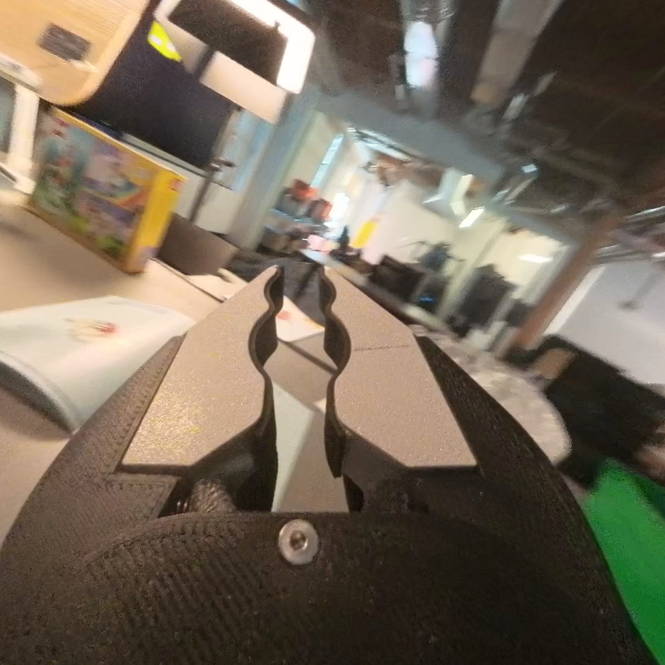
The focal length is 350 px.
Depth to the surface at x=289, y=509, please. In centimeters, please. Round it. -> ~24 centimeters
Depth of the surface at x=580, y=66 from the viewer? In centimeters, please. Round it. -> ~312 centimeters
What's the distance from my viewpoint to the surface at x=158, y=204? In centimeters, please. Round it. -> ~41 centimeters
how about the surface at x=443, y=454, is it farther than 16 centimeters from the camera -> no
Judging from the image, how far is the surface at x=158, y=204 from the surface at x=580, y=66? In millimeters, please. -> ~4264 millimeters
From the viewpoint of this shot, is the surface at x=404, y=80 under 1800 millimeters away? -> no
